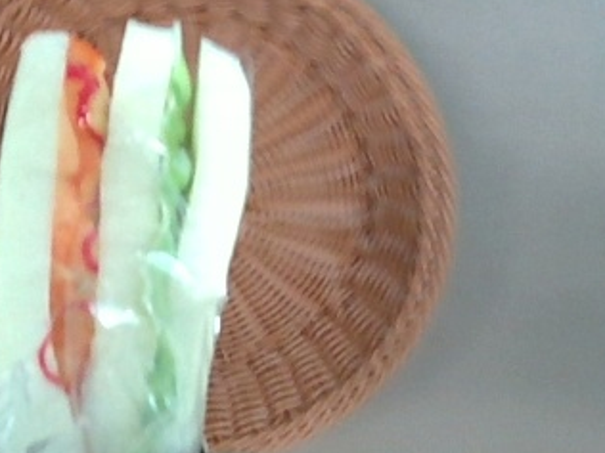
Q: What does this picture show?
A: It shows a plastic-wrapped sandwich with colourful fillings in a brown wicker basket on a grey surface.
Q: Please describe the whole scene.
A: A sandwich in clear plastic wrap lies in the left part of a round, reddish-brown woven basket. Its white bread is layered with an orange and red filling and a green filling. The basket sits on a plain grey surface.
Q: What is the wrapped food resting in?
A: The wrapped sandwich is resting in a round woven basket.
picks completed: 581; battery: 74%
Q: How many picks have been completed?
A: 581 picks have been completed.
Q: Compare the depth of the reddish-brown woven basket @ (x=334, y=194) and the sandwich @ (x=115, y=280). Which is farther?
A: The reddish-brown woven basket
